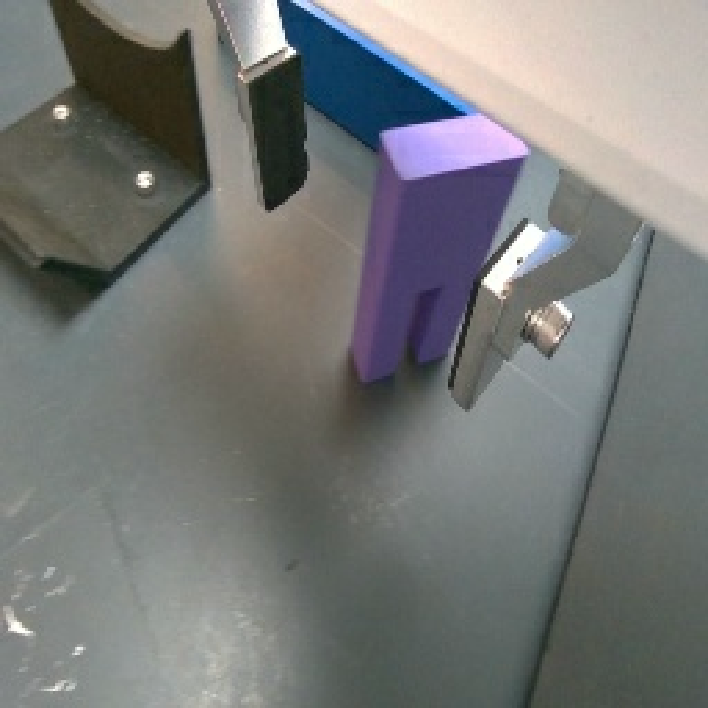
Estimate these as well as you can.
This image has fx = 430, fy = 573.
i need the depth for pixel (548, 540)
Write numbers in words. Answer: one hundred ninety-nine millimetres
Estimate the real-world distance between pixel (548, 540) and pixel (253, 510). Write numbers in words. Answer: one hundred thirty-six millimetres
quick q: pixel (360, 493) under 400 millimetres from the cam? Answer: yes
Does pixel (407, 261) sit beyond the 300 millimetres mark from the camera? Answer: no
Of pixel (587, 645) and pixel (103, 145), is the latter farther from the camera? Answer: yes
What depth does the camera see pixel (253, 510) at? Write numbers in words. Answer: one hundred ninety-one millimetres
